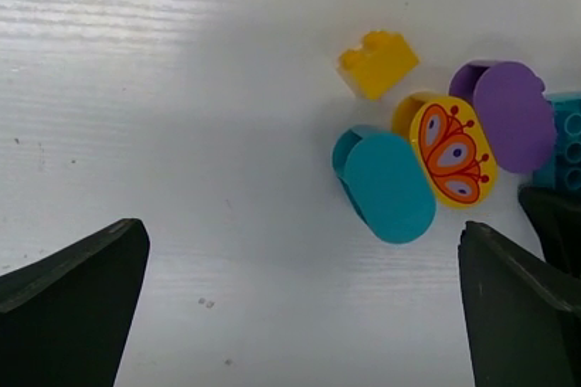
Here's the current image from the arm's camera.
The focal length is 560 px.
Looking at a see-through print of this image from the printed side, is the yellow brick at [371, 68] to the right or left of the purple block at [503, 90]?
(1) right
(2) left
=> 2
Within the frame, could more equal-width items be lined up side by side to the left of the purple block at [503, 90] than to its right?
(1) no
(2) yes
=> 2
